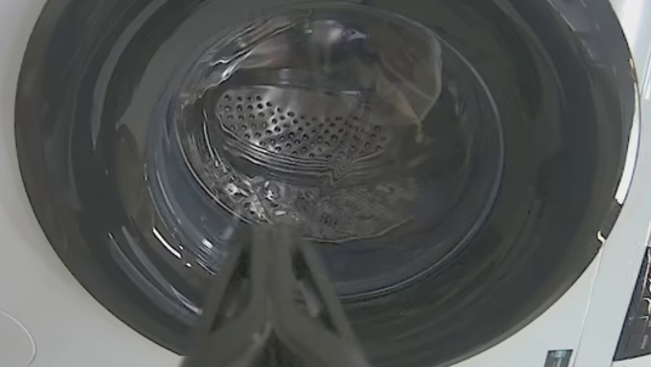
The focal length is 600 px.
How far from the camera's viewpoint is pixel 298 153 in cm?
57.4

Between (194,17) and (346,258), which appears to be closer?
(194,17)

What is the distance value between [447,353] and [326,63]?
31.6 cm

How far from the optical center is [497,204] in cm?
55.1

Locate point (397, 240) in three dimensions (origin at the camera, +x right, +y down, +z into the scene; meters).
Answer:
(0.070, 0.057, 0.607)

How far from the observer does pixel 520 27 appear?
0.45 meters

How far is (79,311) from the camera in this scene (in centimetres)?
63.1

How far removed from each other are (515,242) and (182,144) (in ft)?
1.03

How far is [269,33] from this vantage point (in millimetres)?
491

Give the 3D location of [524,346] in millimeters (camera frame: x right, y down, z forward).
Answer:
(212, 177, 664)

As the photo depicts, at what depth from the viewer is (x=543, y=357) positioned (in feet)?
2.23

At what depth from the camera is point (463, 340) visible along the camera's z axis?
0.61 metres

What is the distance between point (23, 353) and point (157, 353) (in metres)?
0.16

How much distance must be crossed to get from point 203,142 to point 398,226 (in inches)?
8.15

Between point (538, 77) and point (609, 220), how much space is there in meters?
0.15

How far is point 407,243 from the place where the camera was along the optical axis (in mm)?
605

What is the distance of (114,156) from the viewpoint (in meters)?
0.52

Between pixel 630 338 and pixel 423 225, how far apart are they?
279mm

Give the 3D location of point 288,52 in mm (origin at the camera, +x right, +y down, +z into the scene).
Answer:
(-33, -110, 510)

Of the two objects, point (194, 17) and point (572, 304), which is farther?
point (572, 304)
